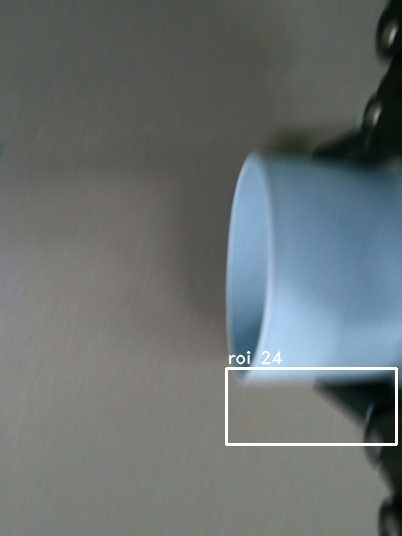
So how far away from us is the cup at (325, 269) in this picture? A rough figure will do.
0.11 metres
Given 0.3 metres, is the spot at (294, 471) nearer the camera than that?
yes
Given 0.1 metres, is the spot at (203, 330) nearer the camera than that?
no
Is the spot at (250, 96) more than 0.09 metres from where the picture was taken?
yes
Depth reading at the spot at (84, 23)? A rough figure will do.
0.16 metres
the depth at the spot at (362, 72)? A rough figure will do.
0.17 metres
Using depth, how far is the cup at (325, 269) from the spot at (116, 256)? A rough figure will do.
0.10 metres
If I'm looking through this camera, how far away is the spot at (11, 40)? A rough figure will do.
0.16 metres
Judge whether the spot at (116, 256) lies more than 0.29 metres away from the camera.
no
